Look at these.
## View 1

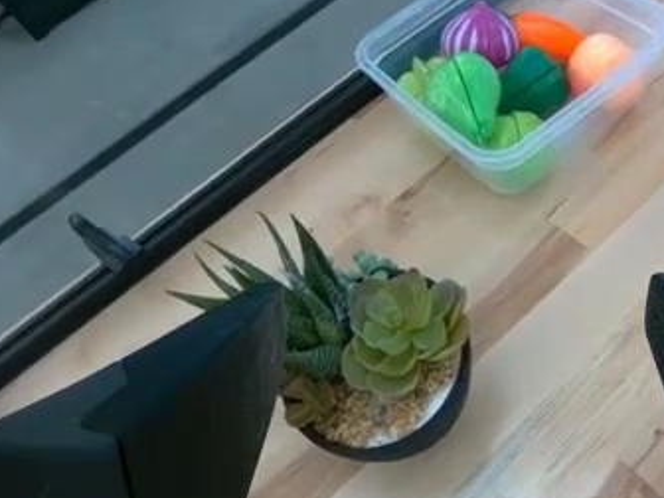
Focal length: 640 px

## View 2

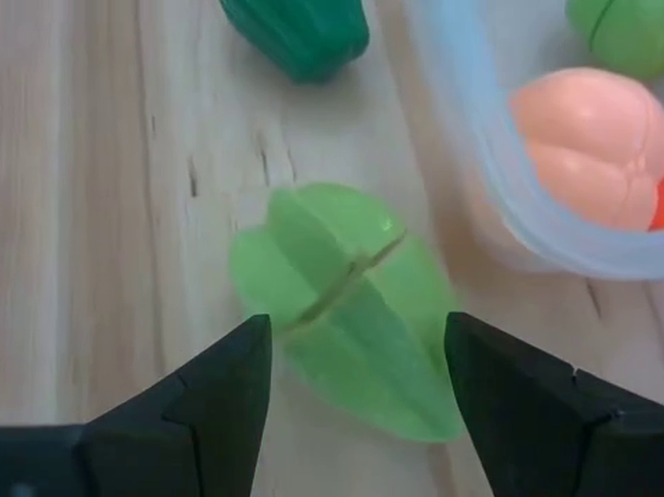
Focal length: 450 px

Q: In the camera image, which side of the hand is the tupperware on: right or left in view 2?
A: right
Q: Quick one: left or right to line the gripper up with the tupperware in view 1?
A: right
